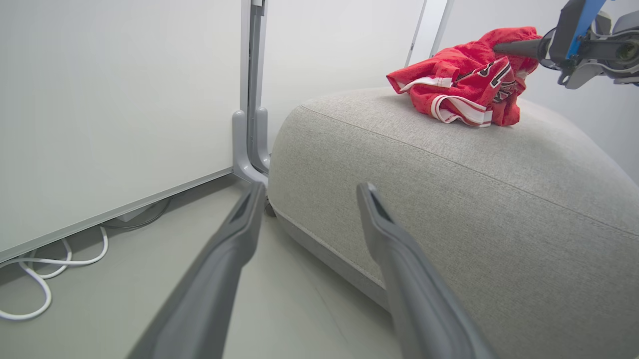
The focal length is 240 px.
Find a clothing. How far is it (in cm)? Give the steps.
Location: (464, 84)
Edges: (459, 45), (490, 124)
Size in pixels = sqrt((490 - 459)^2 + (124 - 45)^2) = 85 px
Real size ≈ 12.8 cm
Distance from the camera = focal length * real size / size in pixels = 240 * 12.8 / 85 = 36.1 cm
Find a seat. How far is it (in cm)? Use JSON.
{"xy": [449, 210], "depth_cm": 28.3}
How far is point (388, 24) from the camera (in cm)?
103.0
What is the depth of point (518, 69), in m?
0.33
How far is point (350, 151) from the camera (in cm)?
35.5
